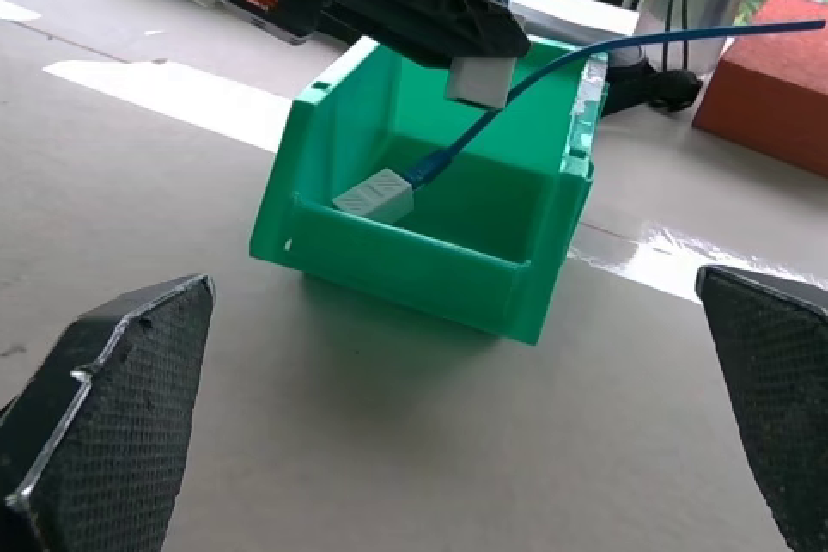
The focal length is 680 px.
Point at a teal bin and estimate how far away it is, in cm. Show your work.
Position in the image: (476, 257)
Edge pixels: (289, 116), (580, 207)
Apparent size = sqrt((580 - 289)^2 + (207 - 116)^2) = 305 px
Actual size ≈ 11.2 cm
Distance from the camera = focal length * actual size / apparent size = 680 * 11.2 / 305 = 25.0 cm
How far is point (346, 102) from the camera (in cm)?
29.0
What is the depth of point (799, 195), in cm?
41.1
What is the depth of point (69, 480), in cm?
6.2
